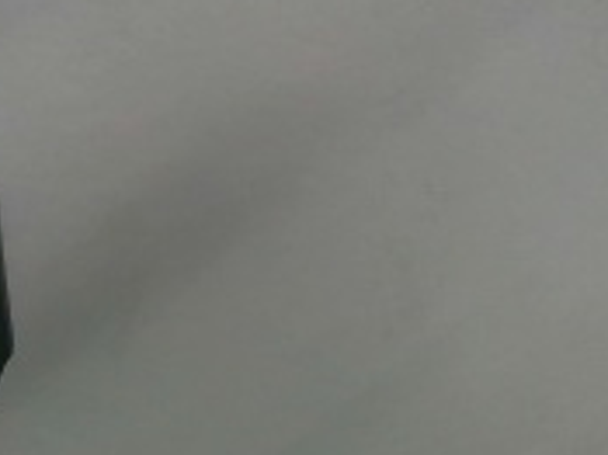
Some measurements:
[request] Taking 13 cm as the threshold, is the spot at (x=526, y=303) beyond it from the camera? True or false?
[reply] True
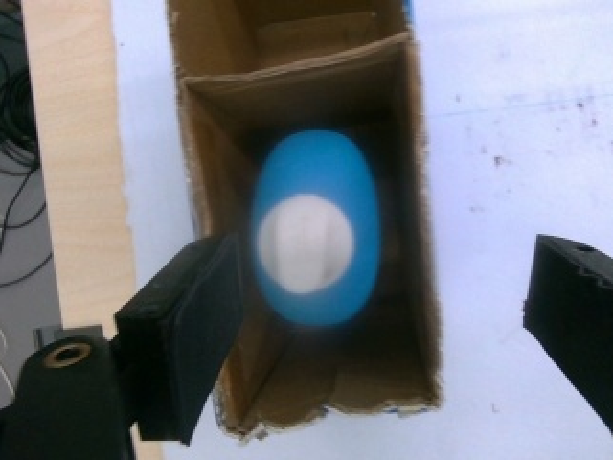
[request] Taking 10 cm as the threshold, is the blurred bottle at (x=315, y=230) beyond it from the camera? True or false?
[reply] True
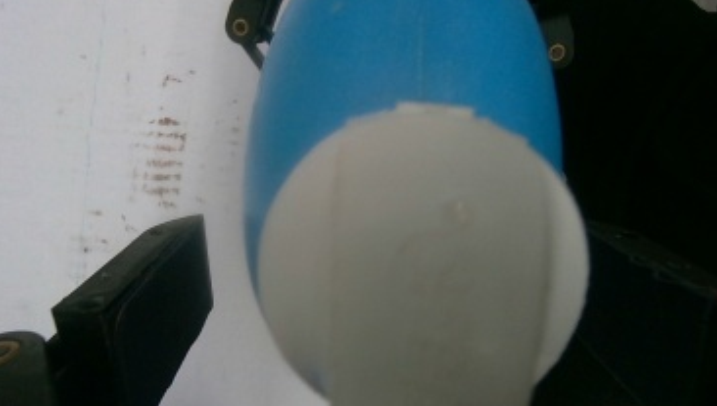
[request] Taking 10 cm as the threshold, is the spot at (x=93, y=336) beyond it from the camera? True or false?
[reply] False
